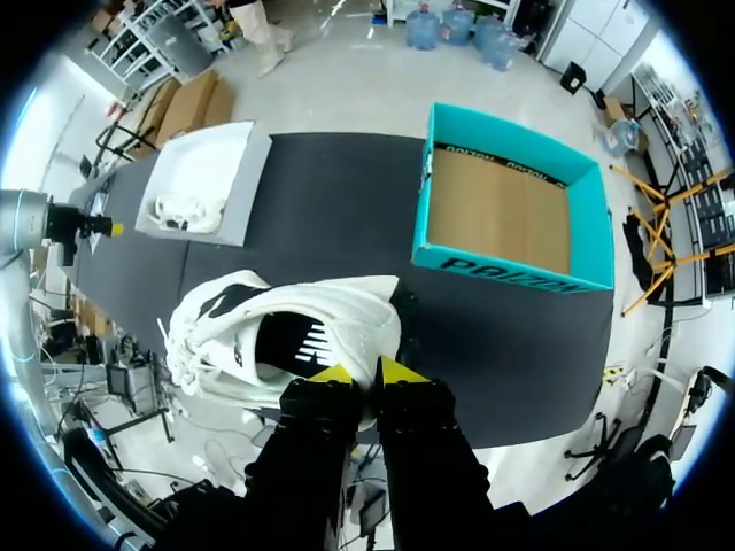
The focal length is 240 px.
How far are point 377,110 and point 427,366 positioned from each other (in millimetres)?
1580

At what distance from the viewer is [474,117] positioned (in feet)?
1.181

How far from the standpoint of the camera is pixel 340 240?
493 mm

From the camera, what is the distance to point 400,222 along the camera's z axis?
1.602 feet

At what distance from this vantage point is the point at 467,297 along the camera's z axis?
461 millimetres

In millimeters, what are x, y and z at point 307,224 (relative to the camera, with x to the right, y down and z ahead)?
(-133, -100, 503)

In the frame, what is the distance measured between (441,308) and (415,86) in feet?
5.646

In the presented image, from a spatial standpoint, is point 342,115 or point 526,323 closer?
point 526,323

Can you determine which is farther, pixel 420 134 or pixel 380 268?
pixel 420 134

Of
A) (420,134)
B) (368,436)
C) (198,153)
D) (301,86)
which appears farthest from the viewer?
(301,86)

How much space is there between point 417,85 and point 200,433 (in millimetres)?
3109

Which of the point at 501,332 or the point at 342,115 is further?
the point at 342,115

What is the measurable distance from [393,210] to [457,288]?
0.678 ft

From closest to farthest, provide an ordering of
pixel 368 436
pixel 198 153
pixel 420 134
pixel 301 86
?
pixel 368 436, pixel 198 153, pixel 420 134, pixel 301 86

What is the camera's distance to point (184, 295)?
0.511 m

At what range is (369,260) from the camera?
0.484 meters

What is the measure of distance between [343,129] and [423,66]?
3.157ft

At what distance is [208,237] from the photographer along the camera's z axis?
44.3 centimetres

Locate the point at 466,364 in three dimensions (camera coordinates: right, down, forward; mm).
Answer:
(200, 192, 446)

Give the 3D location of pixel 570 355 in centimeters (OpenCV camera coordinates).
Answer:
(49.8, 21.0, 42.3)

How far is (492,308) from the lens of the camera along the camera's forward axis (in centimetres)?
45.4

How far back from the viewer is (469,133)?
16.30 inches

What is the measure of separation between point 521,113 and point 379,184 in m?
1.762
